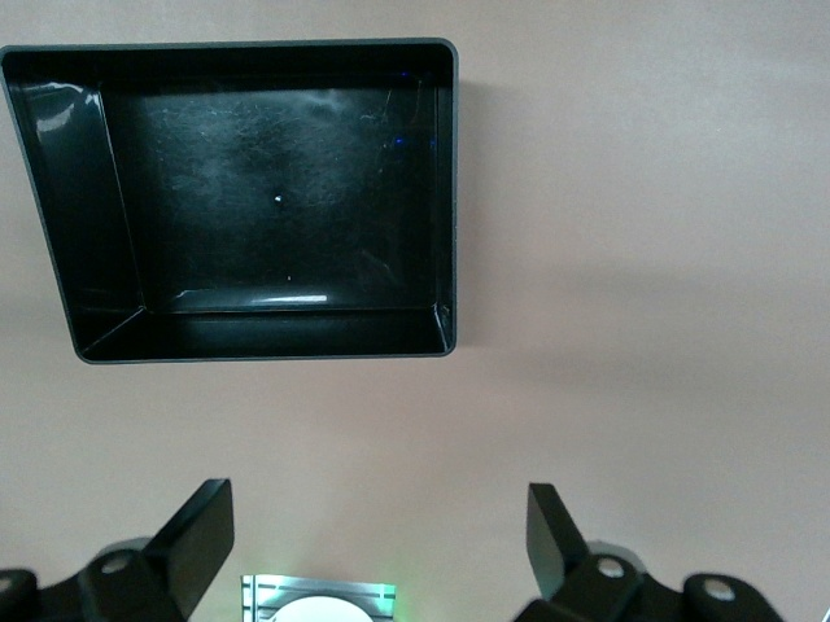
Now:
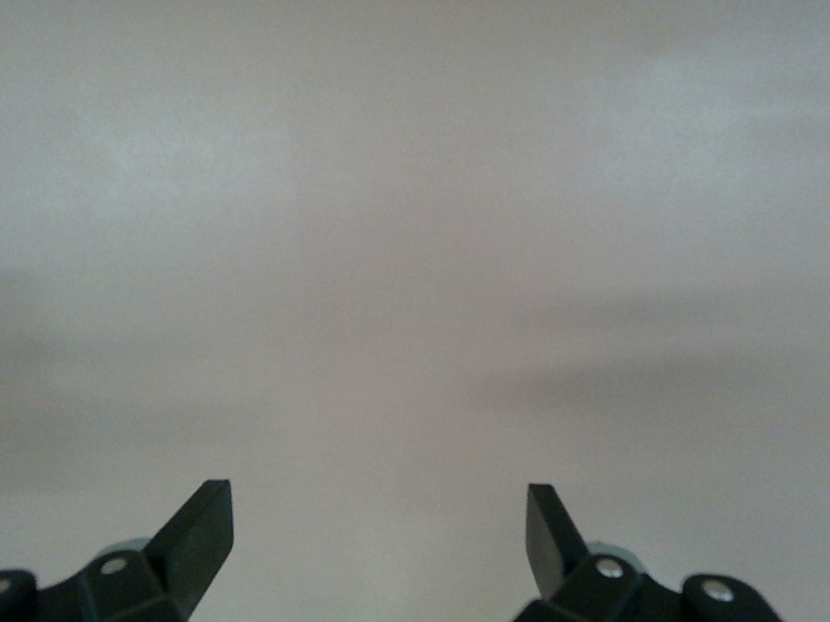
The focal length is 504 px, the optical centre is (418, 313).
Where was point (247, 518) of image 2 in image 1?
[169, 414]
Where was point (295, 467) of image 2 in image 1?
[224, 370]
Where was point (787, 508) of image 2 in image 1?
[704, 480]
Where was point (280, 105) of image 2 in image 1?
out of view
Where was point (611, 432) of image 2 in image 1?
[550, 383]
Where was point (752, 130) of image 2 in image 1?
[760, 89]
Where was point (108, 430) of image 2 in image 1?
[27, 303]
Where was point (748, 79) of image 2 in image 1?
[770, 29]
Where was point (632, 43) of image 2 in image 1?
out of view
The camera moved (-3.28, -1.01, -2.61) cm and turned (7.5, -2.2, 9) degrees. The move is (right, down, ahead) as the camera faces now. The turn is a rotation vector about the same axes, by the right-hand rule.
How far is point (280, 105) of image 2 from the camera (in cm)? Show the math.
Match in image 1: out of view, so can't triangulate
Depth by eye ≈ 47.9 cm
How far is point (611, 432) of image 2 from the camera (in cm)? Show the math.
Match in image 1: (550, 383)
Lens distortion: small
Without the rotation = (550, 383) rotated by (-7.5, 2.2, -9) degrees = (589, 429)
Parallax in x = 589 - 611 = -22 px
Pixels from centre = 589 - 418 = 171 px
Depth = (focal length · move right - pixels from centre · move ahead) / parallax = (504 · (-3.28) - 171 · (-2.61)) / (-22) = (-1653.12 - (-446.31)) / (-22) = -1206.81 / (-22) = 54.9 cm
